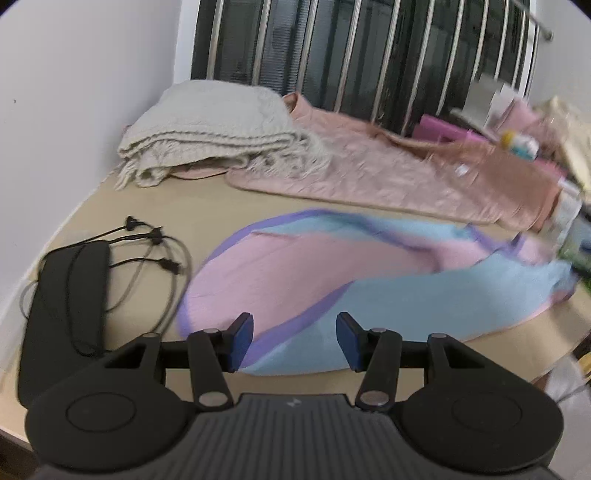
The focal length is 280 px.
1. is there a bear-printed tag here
no
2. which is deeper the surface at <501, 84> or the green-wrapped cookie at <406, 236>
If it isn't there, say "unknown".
unknown
